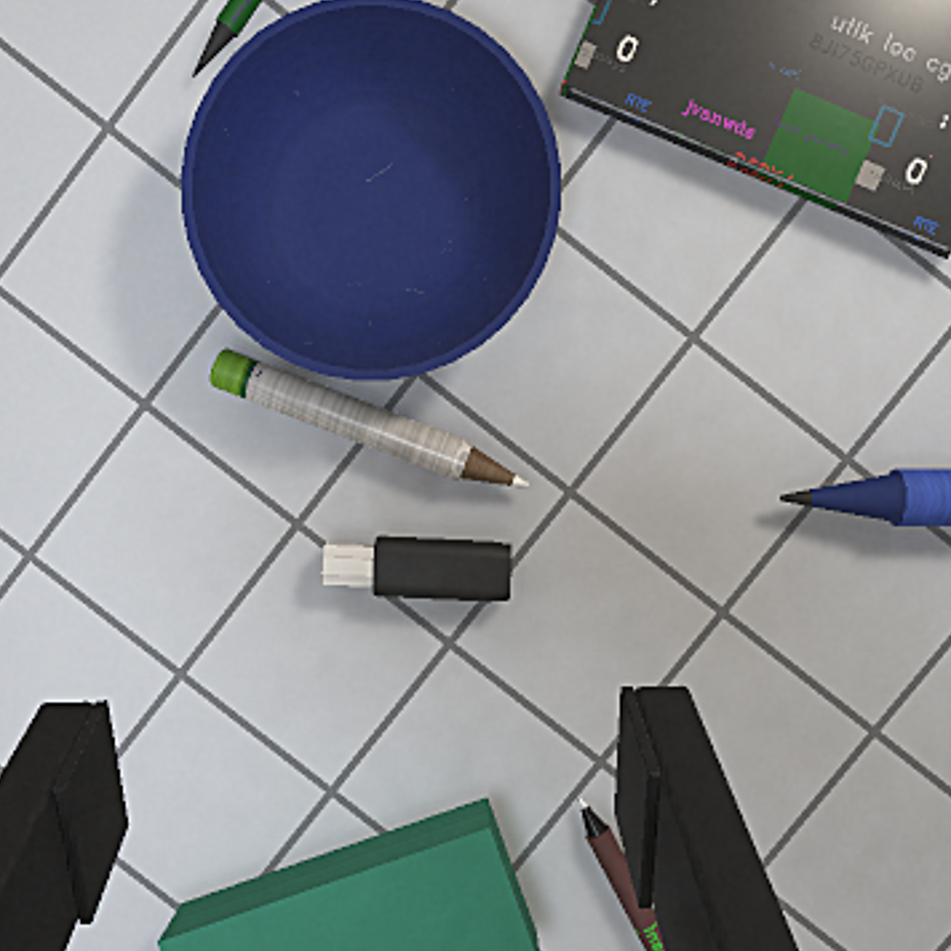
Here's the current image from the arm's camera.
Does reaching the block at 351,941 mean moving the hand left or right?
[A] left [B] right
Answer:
[A]
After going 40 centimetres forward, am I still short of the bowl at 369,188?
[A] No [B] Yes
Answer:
[A]
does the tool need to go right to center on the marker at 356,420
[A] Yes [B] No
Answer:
[B]
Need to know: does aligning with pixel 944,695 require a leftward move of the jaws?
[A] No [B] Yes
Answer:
[A]
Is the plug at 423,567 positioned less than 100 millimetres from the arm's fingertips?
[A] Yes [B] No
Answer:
[B]
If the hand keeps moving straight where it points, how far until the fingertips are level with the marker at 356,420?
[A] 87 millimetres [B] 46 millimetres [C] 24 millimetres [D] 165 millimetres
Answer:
[D]
